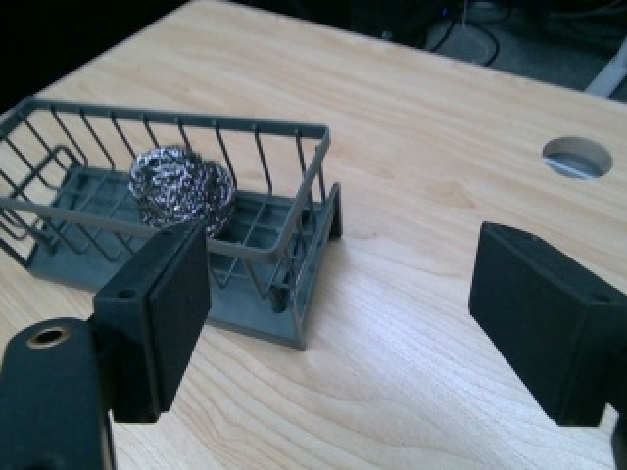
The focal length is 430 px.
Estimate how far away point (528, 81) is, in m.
0.40
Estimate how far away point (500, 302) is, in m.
0.09
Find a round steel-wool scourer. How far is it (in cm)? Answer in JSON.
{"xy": [181, 187], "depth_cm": 23.7}
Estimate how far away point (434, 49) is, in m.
1.59
